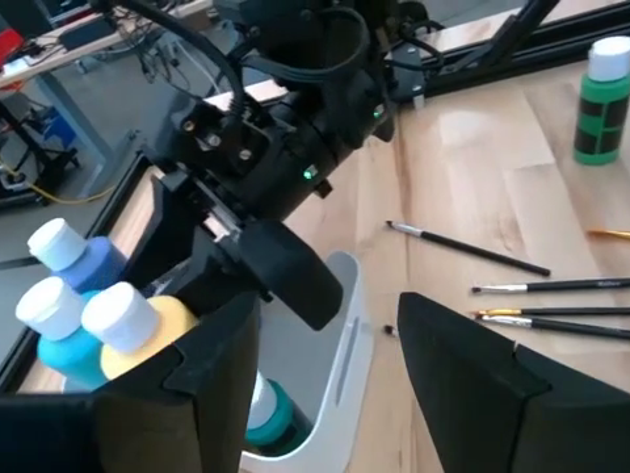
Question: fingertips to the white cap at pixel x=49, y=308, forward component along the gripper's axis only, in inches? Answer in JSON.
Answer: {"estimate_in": 3.6}

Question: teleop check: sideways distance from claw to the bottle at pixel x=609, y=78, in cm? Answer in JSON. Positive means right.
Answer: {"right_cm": 22.5}

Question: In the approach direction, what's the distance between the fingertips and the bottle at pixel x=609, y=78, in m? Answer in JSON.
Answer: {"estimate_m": 0.241}

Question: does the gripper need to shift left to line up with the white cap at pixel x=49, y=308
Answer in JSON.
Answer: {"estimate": true}

